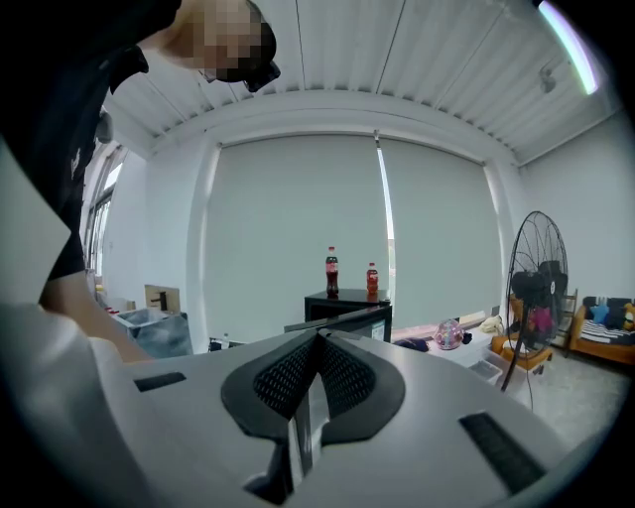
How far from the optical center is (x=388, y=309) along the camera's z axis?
1.560 feet

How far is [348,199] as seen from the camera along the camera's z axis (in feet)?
3.986

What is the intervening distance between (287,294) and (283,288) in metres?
0.058

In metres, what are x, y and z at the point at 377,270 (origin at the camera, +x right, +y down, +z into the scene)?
(0.476, 0.122, 1.184)

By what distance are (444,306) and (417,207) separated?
0.973m

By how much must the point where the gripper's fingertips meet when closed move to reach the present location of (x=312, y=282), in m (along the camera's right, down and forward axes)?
(-0.055, 0.161, 1.077)

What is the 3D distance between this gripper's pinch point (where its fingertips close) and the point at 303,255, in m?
1.095

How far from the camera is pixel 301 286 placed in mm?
1182

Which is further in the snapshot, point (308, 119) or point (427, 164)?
point (427, 164)

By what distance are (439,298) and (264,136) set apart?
91.58 inches

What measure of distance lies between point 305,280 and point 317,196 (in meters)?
0.704

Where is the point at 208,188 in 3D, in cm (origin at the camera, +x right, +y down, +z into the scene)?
(-110.1, -67.2, 121.1)

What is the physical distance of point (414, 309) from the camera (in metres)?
1.158

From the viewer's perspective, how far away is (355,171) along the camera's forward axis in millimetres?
1229

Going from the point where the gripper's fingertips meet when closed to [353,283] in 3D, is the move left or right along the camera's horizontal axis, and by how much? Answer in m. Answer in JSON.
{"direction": "right", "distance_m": 0.281}

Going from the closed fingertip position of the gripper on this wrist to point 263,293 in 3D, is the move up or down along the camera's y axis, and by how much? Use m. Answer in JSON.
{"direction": "down", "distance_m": 0.259}

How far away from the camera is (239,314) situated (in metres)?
1.169

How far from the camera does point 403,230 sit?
1195 millimetres

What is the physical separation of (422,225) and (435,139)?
3.565 feet

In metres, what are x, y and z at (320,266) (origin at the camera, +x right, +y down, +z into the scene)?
(0.009, 0.086, 1.189)

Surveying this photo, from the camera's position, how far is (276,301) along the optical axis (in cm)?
117.6

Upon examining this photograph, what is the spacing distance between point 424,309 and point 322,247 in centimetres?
107.4

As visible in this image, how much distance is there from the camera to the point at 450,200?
3.956 feet
